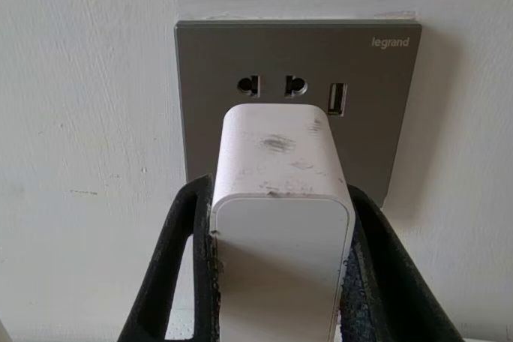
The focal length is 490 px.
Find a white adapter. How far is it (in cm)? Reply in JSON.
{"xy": [281, 210], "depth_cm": 9.9}
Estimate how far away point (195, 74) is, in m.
0.172
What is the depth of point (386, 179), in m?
0.198
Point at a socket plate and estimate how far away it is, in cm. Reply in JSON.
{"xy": [328, 52], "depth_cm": 16.7}
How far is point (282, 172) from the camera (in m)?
0.105
